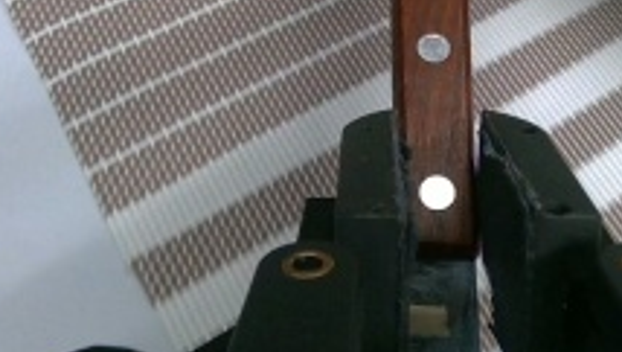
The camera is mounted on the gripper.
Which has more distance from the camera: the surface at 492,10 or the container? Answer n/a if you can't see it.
n/a

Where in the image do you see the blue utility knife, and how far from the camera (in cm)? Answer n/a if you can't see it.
n/a

